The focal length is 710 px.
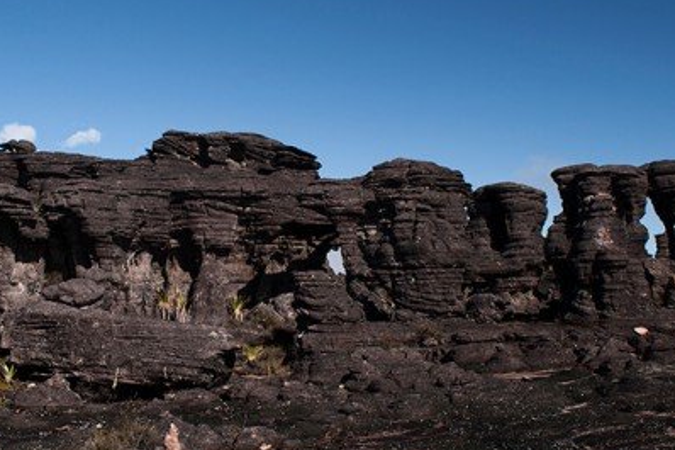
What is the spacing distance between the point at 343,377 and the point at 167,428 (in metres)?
7.80

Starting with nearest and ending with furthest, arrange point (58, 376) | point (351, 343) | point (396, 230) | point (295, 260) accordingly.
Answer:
point (58, 376)
point (351, 343)
point (295, 260)
point (396, 230)

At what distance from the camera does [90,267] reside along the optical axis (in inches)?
1070

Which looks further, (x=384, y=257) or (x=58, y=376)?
(x=384, y=257)

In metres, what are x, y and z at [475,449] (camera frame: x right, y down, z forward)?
(2.76, 4.52, 14.47)

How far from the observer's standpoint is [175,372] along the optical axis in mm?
19541

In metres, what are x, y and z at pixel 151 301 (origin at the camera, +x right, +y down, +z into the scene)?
(-7.42, 3.05, 27.63)

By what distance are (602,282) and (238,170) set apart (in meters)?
17.3

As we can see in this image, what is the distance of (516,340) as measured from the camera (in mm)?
27652

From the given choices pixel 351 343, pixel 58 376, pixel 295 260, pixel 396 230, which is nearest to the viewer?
pixel 58 376

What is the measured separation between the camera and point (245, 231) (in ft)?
96.9

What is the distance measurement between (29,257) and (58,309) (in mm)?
7292

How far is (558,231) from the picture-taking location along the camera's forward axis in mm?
40580

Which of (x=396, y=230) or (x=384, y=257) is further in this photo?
(x=396, y=230)

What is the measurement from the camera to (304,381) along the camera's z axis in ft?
72.1

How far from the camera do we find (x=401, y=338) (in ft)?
88.0

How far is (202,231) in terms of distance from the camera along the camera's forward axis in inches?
1108

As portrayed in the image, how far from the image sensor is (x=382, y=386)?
67.3ft

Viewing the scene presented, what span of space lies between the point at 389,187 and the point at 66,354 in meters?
22.5

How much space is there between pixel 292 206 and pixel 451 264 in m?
7.21

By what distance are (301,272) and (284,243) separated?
2.48 meters

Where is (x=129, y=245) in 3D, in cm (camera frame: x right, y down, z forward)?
(-833, 81, 2770)

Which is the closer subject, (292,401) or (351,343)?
(292,401)
